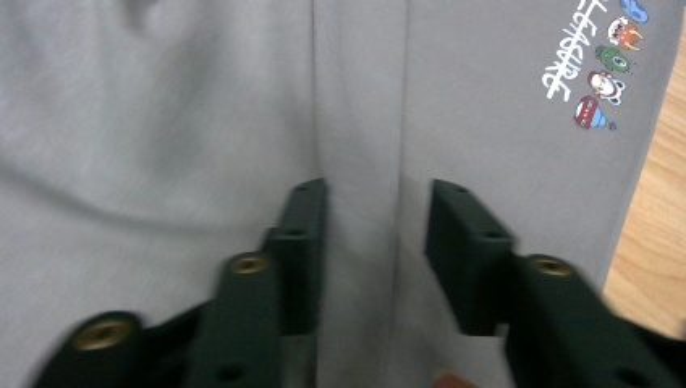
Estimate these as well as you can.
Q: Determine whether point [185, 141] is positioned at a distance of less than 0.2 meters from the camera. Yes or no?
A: Yes.
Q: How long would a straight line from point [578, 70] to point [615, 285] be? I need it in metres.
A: 0.092
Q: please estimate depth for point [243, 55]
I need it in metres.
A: 0.129
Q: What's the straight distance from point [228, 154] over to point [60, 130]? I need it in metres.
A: 0.052
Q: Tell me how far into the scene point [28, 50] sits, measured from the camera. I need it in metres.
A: 0.118
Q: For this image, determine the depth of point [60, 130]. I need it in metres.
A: 0.108
